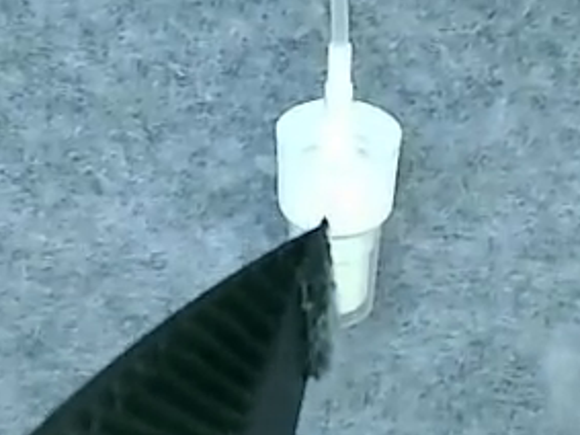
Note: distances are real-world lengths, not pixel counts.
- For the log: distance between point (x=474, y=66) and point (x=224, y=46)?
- 0.047 metres.
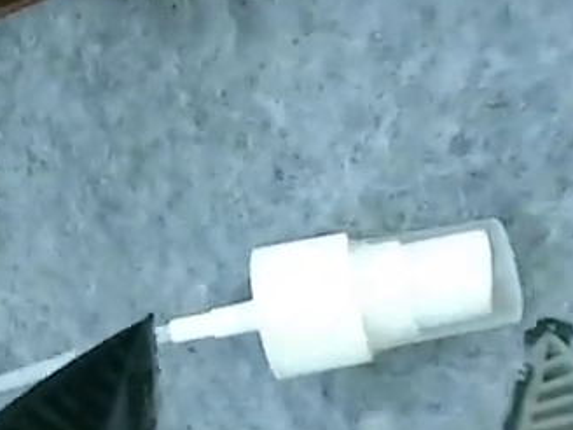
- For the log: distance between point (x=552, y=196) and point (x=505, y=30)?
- 0.028 metres.
